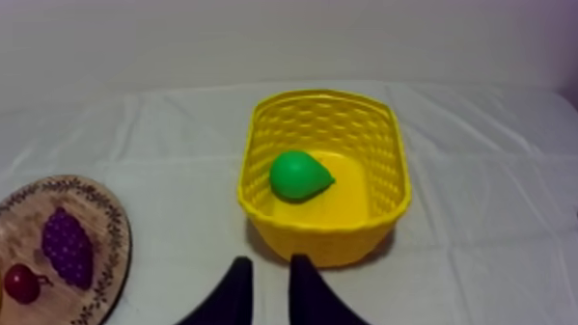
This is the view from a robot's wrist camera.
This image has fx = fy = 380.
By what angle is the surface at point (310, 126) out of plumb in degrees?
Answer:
5 degrees
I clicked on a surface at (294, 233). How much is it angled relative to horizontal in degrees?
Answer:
83 degrees
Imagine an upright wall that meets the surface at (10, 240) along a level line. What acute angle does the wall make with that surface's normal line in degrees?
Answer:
1 degree
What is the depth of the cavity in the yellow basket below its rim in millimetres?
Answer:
103 millimeters
